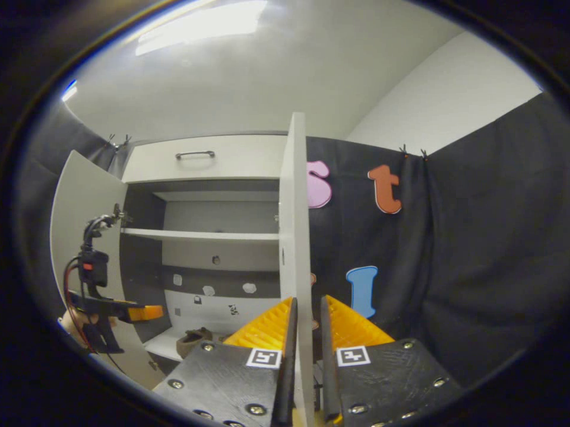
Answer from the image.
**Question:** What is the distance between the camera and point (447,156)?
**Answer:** about 68 cm

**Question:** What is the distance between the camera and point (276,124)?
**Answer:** about 201 cm

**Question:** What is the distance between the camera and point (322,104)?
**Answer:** about 168 cm

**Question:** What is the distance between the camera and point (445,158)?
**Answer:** about 70 cm

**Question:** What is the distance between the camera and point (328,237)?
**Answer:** about 71 cm

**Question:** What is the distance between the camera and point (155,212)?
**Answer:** about 61 cm

